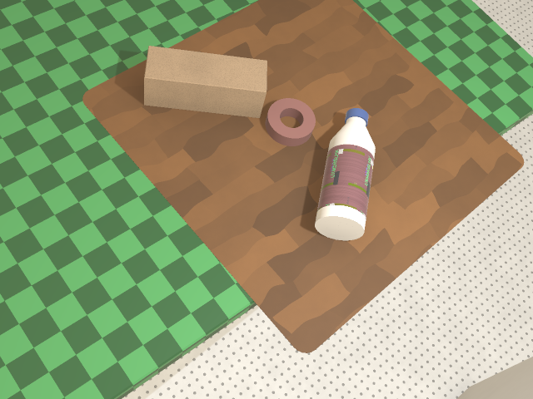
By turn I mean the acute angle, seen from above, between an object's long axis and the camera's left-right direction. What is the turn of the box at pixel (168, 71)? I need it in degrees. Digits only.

1

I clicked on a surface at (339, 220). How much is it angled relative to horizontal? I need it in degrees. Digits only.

89

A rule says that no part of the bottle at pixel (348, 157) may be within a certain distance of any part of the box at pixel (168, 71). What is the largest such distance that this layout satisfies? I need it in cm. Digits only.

9.9

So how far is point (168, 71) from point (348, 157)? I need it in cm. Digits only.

24.8

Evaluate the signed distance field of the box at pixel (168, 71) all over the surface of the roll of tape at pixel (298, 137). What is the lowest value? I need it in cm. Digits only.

0.9

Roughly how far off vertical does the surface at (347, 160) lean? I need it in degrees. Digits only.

73

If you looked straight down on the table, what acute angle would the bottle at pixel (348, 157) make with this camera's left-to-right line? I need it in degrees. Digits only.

79

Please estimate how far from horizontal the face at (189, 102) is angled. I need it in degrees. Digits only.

90

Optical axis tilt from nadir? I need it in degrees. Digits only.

30

